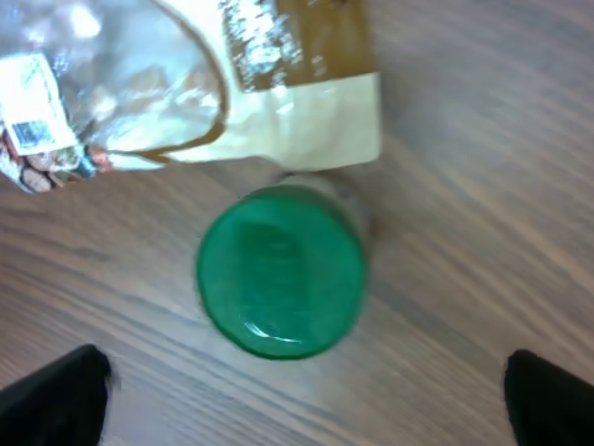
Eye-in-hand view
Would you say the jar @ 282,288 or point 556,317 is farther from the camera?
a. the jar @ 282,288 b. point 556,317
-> b
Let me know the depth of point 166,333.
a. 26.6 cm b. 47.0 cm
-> a
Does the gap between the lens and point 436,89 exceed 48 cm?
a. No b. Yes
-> a
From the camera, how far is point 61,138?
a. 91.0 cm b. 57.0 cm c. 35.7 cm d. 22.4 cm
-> d
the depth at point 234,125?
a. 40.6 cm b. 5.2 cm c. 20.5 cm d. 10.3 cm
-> c
